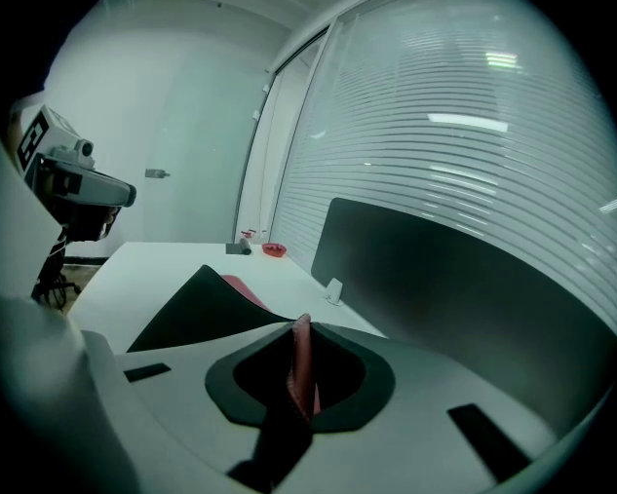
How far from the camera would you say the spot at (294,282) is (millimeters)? About 412 millimeters
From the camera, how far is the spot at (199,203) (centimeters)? About 118.9 centimeters
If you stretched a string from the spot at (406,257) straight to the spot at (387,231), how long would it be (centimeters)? About 6.4 centimeters
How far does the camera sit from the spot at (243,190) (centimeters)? About 140.2 centimeters
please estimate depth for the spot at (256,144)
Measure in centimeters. About 135.7 centimeters
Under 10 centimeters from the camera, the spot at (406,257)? No
